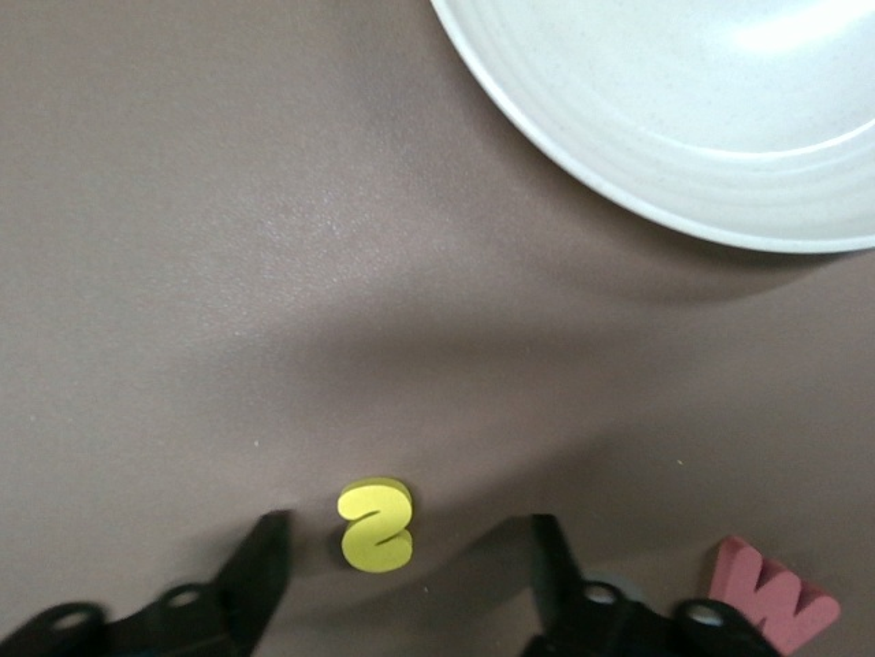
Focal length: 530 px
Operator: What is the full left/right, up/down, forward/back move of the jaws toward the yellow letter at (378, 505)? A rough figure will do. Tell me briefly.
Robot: You'd move 1 cm left, 2 cm up and 2 cm back.
